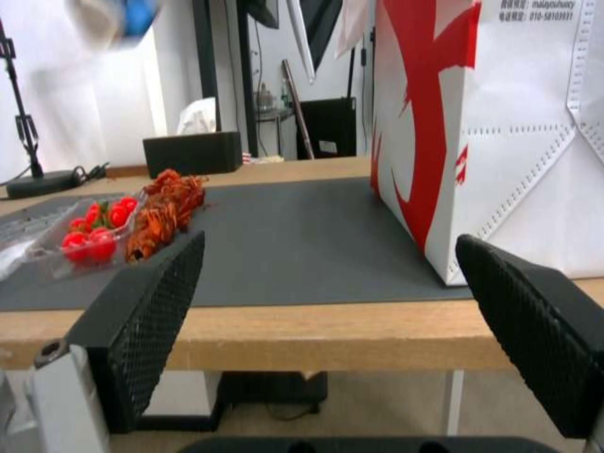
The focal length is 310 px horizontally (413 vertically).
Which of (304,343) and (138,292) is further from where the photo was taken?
(304,343)

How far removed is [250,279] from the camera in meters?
0.301

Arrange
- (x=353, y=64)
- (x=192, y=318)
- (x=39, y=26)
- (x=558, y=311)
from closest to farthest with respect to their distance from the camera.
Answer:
1. (x=558, y=311)
2. (x=192, y=318)
3. (x=39, y=26)
4. (x=353, y=64)

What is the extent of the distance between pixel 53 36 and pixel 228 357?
3.267 feet

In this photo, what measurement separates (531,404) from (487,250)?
1.430 metres

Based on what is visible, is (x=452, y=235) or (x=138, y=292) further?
(x=452, y=235)

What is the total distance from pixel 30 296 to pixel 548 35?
48.5 cm

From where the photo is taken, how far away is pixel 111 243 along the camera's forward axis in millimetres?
343

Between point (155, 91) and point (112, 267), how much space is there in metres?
0.608

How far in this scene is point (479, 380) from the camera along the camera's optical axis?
1.274 m

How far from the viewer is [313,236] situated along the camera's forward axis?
37.7 cm

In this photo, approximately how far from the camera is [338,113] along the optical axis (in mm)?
2693

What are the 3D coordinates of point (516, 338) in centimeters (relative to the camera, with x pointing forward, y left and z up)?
(8.9, -6.2, -2.4)

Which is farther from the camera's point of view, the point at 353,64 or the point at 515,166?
the point at 353,64

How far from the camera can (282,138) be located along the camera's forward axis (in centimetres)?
208.6

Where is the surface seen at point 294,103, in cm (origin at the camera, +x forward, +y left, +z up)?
(267.3, 8.4, 80.7)

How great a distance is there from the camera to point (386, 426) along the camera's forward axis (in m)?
1.109

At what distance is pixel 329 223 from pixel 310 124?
2.530m

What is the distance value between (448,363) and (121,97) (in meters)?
0.911

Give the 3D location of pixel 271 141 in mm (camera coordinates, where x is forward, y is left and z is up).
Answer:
(1922, 203, 402)

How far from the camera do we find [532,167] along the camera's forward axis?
23.3 centimetres

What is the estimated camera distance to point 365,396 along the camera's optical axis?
1.226m

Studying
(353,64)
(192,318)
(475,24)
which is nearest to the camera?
(475,24)
